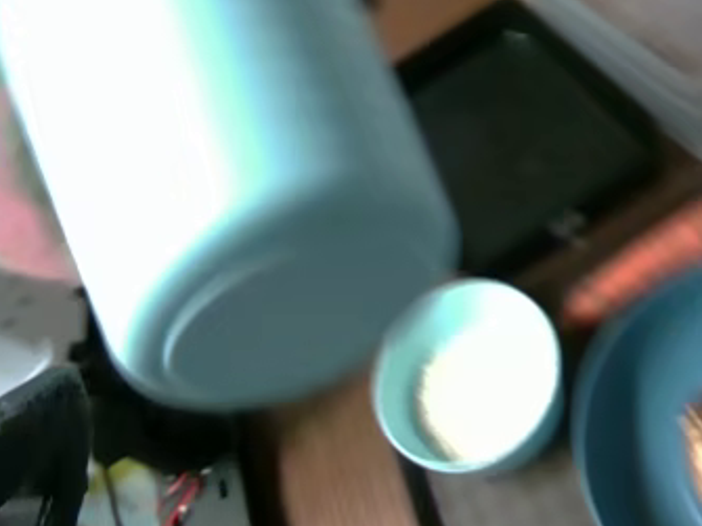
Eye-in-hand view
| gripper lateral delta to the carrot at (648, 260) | Right: 6 in |
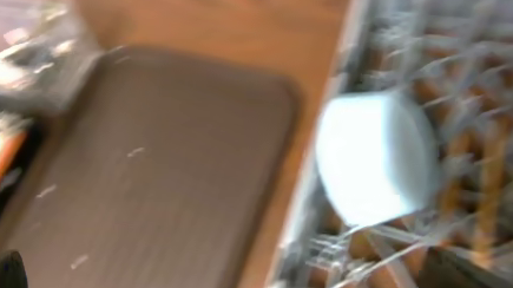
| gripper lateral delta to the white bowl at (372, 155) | Right: 4 in |
